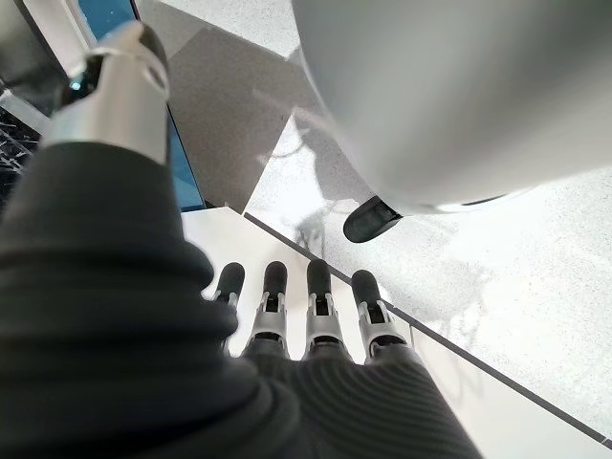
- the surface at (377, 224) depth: 0.566 metres
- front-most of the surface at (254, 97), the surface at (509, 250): the surface at (509, 250)
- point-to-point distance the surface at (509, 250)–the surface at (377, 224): 0.217 metres
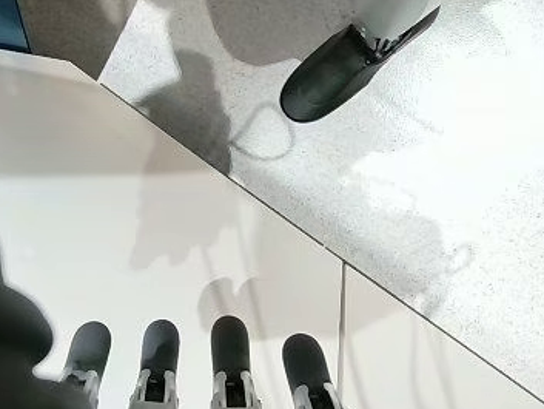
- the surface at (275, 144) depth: 0.612 metres
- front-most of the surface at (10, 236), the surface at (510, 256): the surface at (10, 236)
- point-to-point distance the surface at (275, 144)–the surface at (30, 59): 0.295 metres
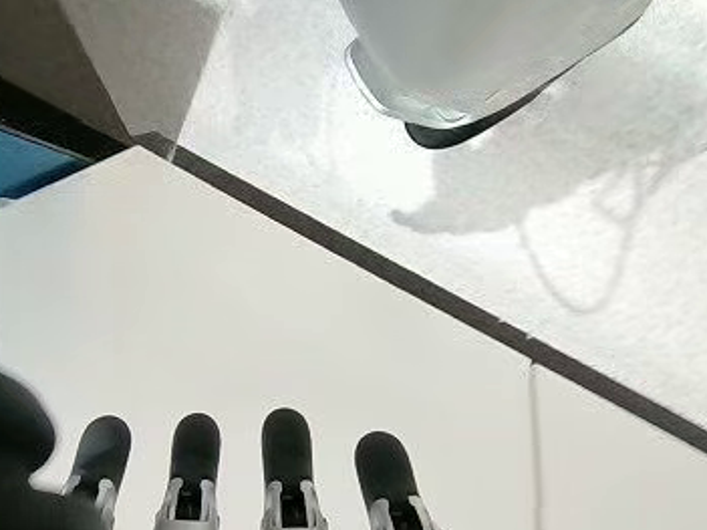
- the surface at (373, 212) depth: 0.609 metres
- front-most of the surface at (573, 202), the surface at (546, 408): the surface at (546, 408)
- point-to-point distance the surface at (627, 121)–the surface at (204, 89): 0.346 metres
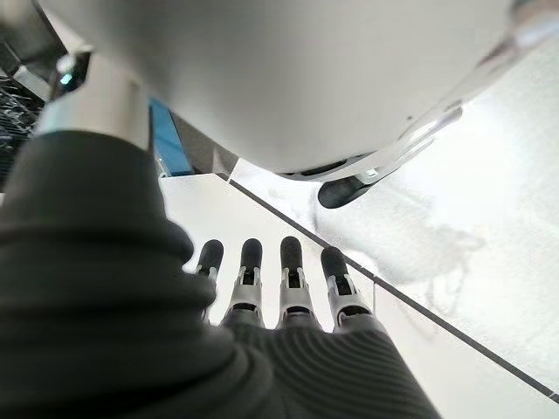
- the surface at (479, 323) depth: 0.527 metres
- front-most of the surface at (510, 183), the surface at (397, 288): the surface at (510, 183)
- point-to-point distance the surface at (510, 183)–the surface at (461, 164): 0.081 metres
